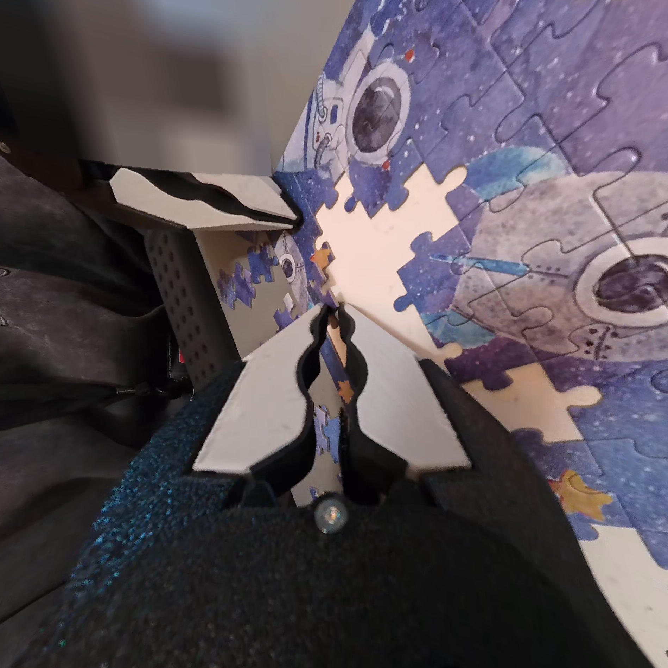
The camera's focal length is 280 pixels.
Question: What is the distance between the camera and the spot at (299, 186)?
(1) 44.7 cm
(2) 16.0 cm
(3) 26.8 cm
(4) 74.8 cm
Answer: 2

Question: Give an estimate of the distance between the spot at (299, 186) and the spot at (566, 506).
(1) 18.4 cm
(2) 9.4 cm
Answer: 1

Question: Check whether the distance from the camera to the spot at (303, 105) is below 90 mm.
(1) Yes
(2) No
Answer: 2

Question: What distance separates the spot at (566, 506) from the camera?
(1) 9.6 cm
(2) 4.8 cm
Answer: 1

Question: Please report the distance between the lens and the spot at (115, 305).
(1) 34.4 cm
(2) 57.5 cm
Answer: 1

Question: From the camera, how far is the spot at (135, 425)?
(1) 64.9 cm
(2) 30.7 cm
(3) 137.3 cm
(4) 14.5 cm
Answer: 2

